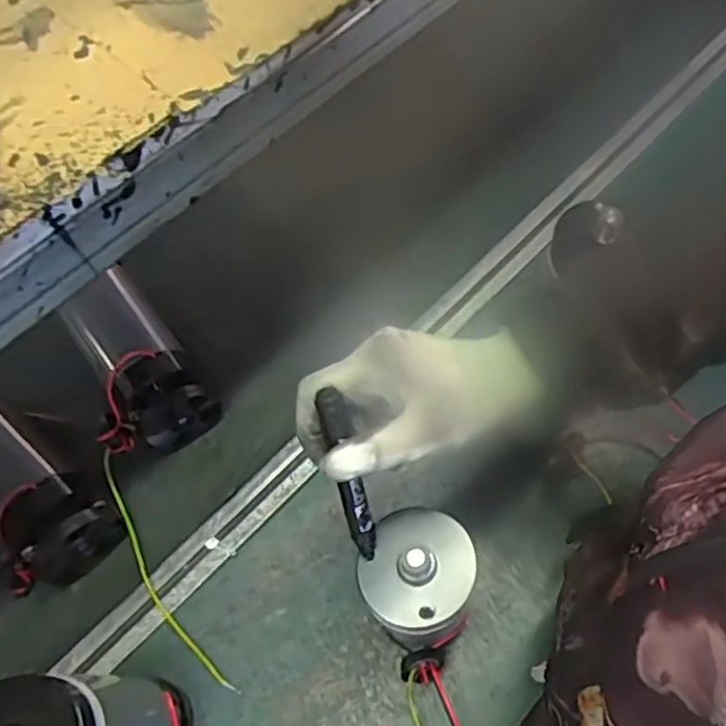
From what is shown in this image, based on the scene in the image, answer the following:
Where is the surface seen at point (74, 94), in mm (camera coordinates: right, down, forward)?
(-137, -131, 387)

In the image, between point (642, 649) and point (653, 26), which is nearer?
point (642, 649)

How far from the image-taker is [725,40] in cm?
90.6

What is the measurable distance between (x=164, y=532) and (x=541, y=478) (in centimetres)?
37.3

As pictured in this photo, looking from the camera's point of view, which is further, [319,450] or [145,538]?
[145,538]

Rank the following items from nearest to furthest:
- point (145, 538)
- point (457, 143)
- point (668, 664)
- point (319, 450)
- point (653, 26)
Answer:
point (668, 664) → point (319, 450) → point (145, 538) → point (457, 143) → point (653, 26)

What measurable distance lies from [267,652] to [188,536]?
139 millimetres

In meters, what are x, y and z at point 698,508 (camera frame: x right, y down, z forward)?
(0.139, 0.060, 0.261)

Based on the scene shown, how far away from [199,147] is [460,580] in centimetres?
30.2

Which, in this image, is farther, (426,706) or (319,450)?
(426,706)

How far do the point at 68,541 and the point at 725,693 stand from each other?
575 mm

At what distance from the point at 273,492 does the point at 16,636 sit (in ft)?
0.862

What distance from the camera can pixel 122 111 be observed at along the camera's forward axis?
1.228ft

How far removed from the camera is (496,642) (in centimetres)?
61.8

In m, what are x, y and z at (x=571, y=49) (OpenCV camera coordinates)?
(0.347, -0.503, 1.121)

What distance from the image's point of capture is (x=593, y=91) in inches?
47.05

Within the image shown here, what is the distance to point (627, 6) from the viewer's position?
1.127 meters

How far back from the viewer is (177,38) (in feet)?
1.318

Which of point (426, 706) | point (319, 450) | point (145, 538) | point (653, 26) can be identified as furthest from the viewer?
point (653, 26)

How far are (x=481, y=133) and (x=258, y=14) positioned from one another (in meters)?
0.737

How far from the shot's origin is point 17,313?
1.284 ft

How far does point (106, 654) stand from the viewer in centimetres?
66.0

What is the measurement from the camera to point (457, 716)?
1.943 feet
